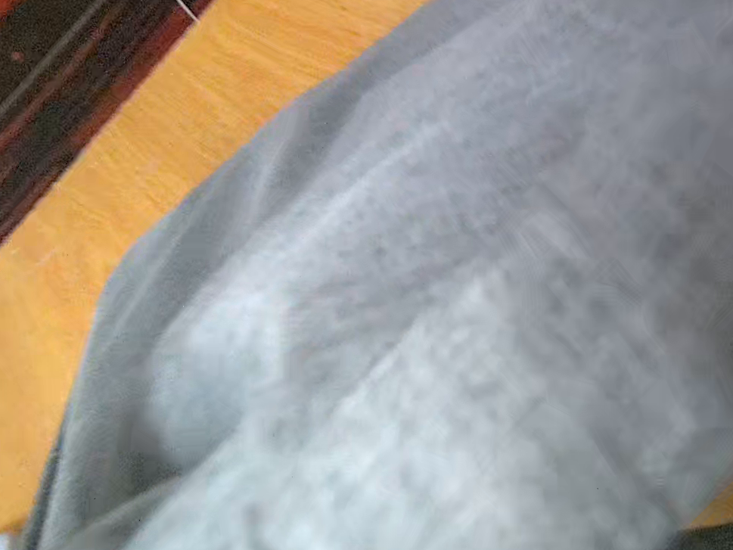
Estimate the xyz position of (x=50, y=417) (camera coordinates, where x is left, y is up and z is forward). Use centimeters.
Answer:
(18.6, -7.9, 32.6)

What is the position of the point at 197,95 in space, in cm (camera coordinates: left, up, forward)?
(12.9, 13.1, 41.5)

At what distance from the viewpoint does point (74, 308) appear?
36.5 cm

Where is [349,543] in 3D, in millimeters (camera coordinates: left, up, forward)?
(2, -27, 56)

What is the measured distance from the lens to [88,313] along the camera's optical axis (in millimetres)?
354

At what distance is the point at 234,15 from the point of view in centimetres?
44.4

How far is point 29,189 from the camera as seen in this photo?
519mm

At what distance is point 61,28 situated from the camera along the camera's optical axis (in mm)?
485

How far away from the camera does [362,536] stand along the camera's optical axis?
0.055 meters

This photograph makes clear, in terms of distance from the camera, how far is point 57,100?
0.504 meters

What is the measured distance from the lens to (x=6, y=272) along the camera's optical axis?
43.1 cm

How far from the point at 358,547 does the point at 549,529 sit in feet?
0.067

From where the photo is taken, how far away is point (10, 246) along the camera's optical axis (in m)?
0.448
